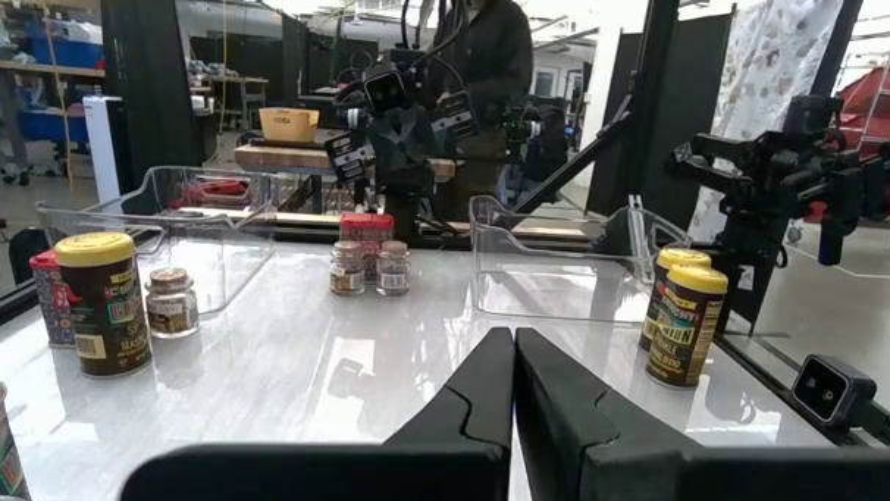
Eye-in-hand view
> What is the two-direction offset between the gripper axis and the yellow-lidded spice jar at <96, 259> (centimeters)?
Left 29.2 centimeters, down 5.8 centimeters.
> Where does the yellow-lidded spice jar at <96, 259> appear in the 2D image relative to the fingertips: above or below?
Above.
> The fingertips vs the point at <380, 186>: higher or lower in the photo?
Lower.
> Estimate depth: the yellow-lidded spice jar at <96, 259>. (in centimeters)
35.0 centimeters.
